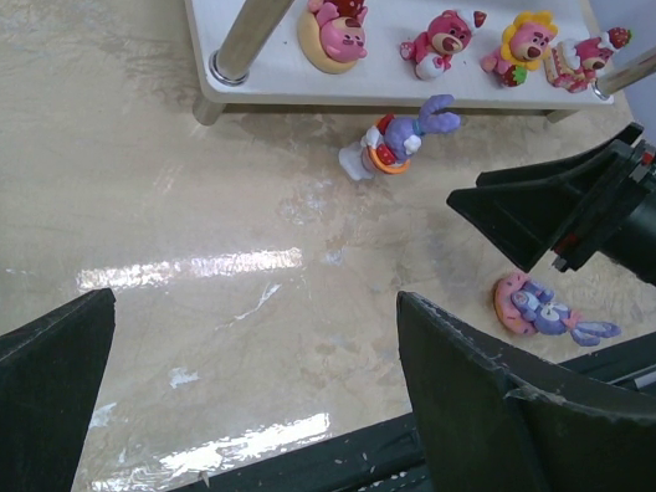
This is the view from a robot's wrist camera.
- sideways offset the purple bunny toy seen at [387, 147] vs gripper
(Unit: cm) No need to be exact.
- right: 10 centimetres
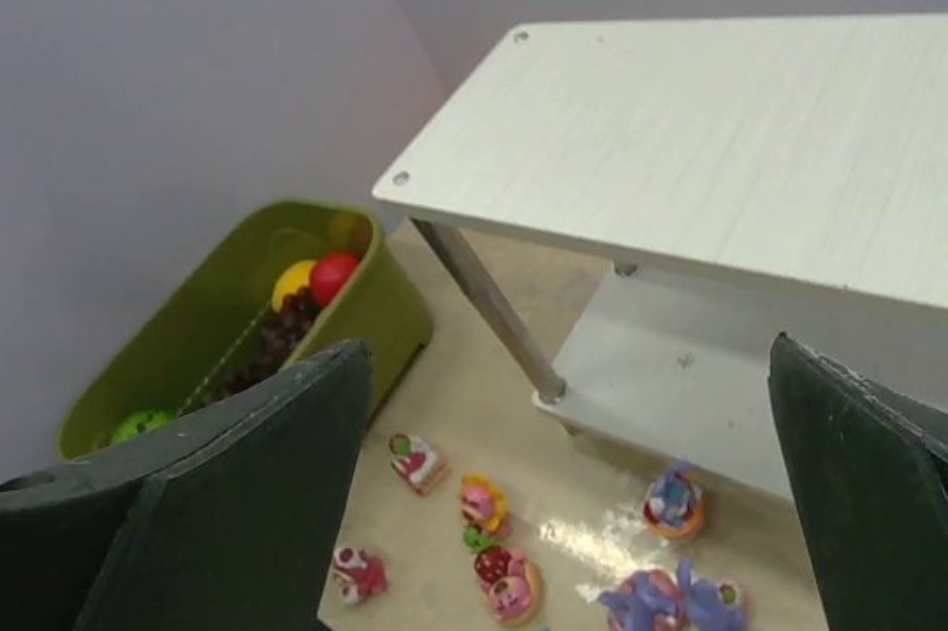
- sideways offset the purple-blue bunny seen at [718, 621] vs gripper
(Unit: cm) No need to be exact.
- right: 11 centimetres
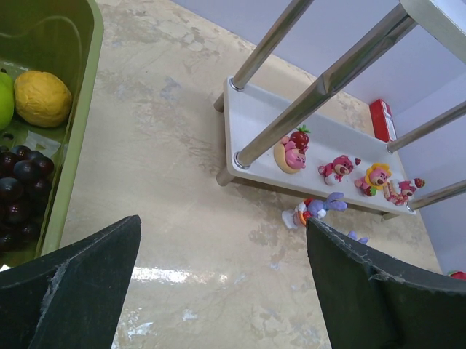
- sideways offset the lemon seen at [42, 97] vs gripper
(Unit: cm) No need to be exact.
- left: 20 centimetres
